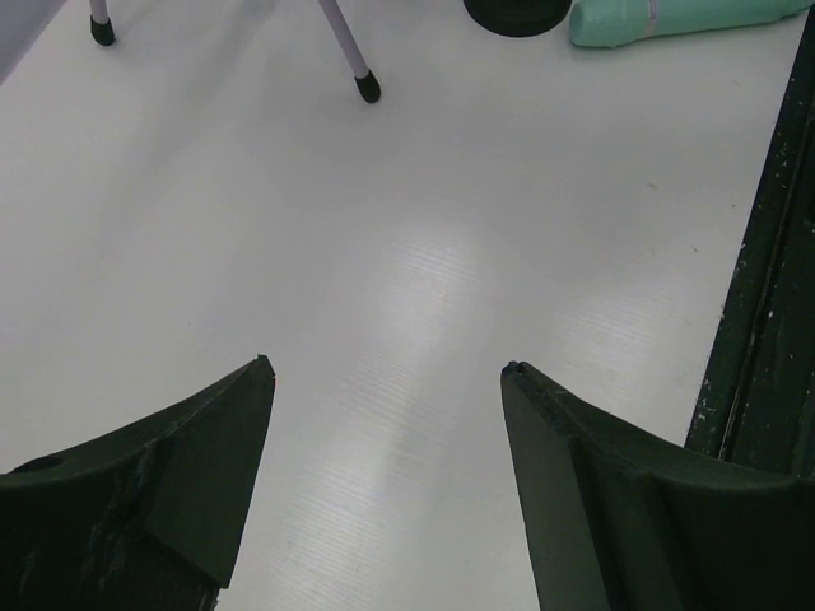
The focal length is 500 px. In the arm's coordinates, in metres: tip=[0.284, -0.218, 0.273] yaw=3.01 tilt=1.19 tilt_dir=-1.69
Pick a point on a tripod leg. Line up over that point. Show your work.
Tripod leg: at (366, 82)
Spot straight below the gripper: (413, 436)
Error right in the image ≈ -0.042 m
Error up in the image ≈ 0.312 m
Image right, in the arm's axes = (cos(yaw), sin(yaw)) = (cos(3.01), sin(3.01)) = (-0.991, 0.131)
Image up, in the arm's axes = (-sin(yaw), cos(yaw)) = (-0.131, -0.991)
Move = error right · image right + error up · image up = -0.042 · (-0.991, 0.131) + 0.312 · (-0.131, -0.991) = (0.001, -0.315) m
Goal = tip + move = (0.284, -0.218) + (0.001, -0.315) = (0.285, -0.533) m
Length of the move = √(0.001² + (-0.315)²) = 0.315 m
Lined up already (within 0.02 m)? 0.315 ≥ 0.02, so no
